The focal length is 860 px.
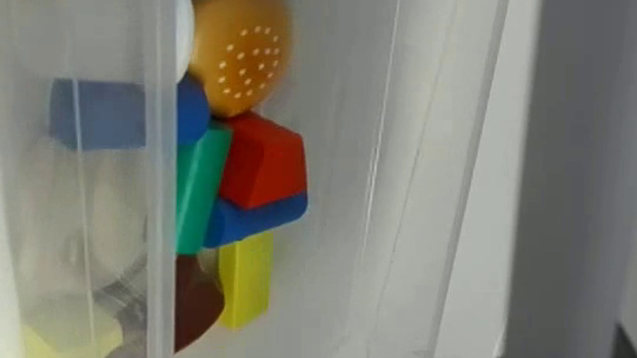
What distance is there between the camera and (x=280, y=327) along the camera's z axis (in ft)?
1.84

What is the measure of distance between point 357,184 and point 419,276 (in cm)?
11.9

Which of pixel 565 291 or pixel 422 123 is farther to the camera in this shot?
pixel 422 123

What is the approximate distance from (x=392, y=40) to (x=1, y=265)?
0.891 ft

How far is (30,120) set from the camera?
13.38 inches

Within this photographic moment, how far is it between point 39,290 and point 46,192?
4.5 cm

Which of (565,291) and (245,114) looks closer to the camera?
(565,291)

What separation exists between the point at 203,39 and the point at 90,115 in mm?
68

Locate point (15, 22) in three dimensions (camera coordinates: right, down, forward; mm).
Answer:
(-103, -53, 316)

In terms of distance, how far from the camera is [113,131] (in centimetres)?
34.8

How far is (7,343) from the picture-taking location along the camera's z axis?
0.38 meters

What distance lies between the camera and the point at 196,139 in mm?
386

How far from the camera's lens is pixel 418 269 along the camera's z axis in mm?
650

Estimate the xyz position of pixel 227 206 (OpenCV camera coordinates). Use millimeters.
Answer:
(-42, 14, 417)

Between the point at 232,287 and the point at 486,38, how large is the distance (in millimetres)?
244

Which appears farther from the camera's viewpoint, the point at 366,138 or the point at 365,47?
the point at 366,138

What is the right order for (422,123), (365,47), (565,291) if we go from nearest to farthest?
(565,291), (365,47), (422,123)

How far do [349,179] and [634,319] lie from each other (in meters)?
0.21

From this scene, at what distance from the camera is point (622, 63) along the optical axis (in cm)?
9.8

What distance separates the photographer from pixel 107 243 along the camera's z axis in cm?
38.6

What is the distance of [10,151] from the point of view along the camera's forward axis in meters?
0.34

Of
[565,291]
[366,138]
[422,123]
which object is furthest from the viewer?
[422,123]

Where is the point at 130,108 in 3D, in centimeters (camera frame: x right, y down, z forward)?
(-7.1, -2.6, 34.3)
